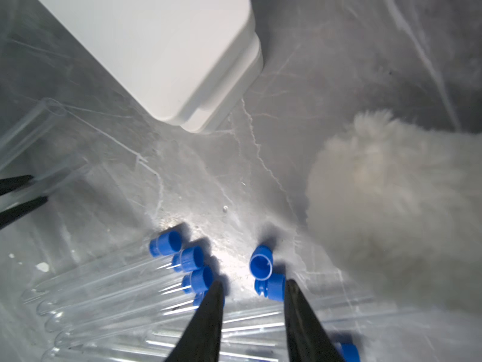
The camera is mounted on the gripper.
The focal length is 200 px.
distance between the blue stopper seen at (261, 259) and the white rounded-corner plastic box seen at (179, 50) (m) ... 0.12
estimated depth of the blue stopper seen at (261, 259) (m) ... 0.14
